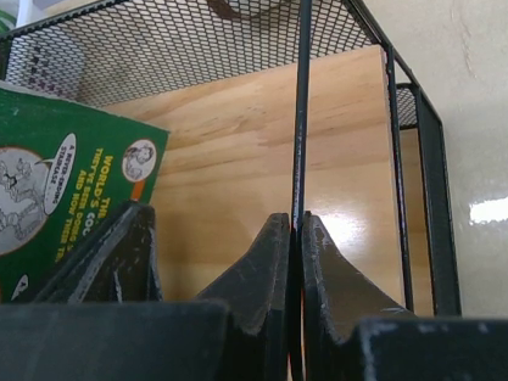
Prompt: Work out how far the gripper fingertips are from the green cover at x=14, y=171.
Response: That's about 11.8 centimeters.

